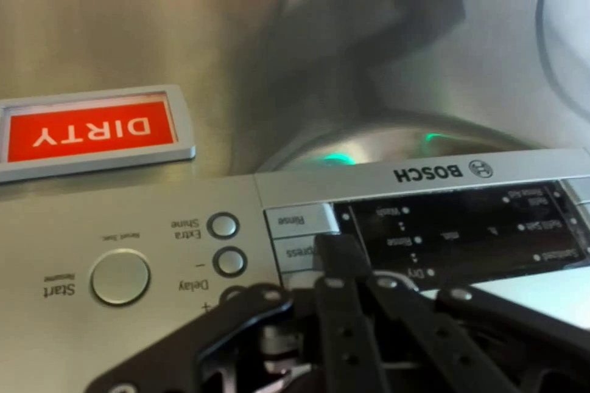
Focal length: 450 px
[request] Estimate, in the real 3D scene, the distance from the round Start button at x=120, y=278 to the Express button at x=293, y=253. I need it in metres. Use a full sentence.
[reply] distance from the round Start button at x=120, y=278 to the Express button at x=293, y=253 is roughly 0.066 m
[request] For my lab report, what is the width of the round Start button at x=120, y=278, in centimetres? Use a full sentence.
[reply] A grasp on the round Start button at x=120, y=278 requires a jaw opening of about 2.1 cm.
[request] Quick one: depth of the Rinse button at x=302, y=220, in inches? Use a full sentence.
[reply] The estimated depth of the Rinse button at x=302, y=220 from the camera is 7.2 in.
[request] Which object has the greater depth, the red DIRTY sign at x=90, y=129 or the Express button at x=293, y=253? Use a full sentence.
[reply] Checking the red DIRTY sign at x=90, y=129 against the Express button at x=293, y=253, the farther from the camera turns out to be the red DIRTY sign.
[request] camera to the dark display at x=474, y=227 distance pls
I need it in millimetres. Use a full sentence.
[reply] The camera is separated from the dark display at x=474, y=227 by 195 mm.
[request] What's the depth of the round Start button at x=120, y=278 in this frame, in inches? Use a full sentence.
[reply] The depth of the round Start button at x=120, y=278 is 6.4 in.
